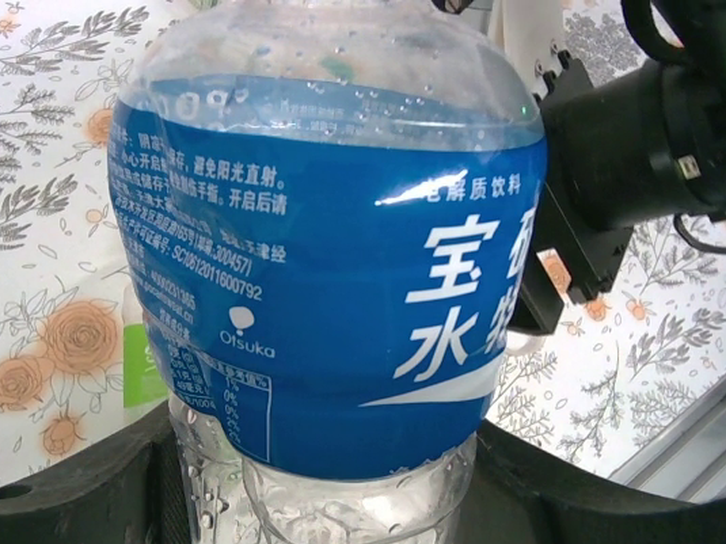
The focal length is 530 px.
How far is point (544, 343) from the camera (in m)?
0.38
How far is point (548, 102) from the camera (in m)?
0.21
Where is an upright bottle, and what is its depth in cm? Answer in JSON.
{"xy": [326, 272], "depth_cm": 5.8}
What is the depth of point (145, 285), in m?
0.08
